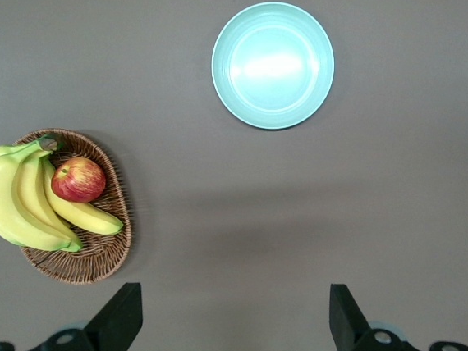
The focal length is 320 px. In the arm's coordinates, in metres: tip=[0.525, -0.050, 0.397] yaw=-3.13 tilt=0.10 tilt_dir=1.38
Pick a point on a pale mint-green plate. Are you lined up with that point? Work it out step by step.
Pale mint-green plate: at (273, 60)
Where the gripper would land: (255, 162)
Gap right in the image ≈ 0.034 m
Gap up in the image ≈ 0.172 m
Image right, in the arm's axes = (cos(yaw), sin(yaw)) = (cos(-3.13), sin(-3.13)) = (-1.000, -0.012)
Image up, in the arm's axes = (-sin(yaw), cos(yaw)) = (0.012, -1.000)
Move = gap right * image right + gap up * image up = 0.034 * (-1.000, -0.012) + 0.172 * (0.012, -1.000) = (-0.032, -0.172) m
Goal = tip + move = (0.525, -0.050) + (-0.032, -0.172) = (0.493, -0.222) m
Distance to move = sqrt((-0.032)^2 + (-0.172)^2) = 0.175 m
Lined up (within 0.02 m)? 0.175 >= 0.02, so no
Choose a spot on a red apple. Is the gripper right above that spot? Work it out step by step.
Red apple: at (78, 180)
Where the gripper would land: (255, 162)
Gap right in the image ≈ -0.277 m
Gap up in the image ≈ -0.011 m
Image right, in the arm's axes = (cos(yaw), sin(yaw)) = (cos(-3.13), sin(-3.13)) = (-1.000, -0.012)
Image up, in the arm's axes = (-sin(yaw), cos(yaw)) = (0.012, -1.000)
Move = gap right * image right + gap up * image up = -0.277 * (-1.000, -0.012) + (-0.011) * (0.012, -1.000) = (0.277, 0.014) m
Goal = tip + move = (0.525, -0.050) + (0.277, 0.014) = (0.802, -0.036) m
Distance to move = sqrt(0.277^2 + 0.014^2) = 0.277 m
Lined up (within 0.02 m)? 0.277 >= 0.02, so no
